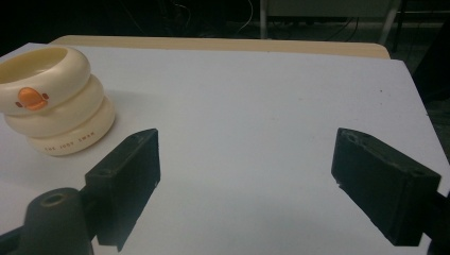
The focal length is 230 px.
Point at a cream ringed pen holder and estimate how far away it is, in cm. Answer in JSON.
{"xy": [56, 107], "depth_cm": 23.1}
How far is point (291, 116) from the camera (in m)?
0.278
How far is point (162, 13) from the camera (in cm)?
152.9
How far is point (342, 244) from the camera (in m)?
0.174
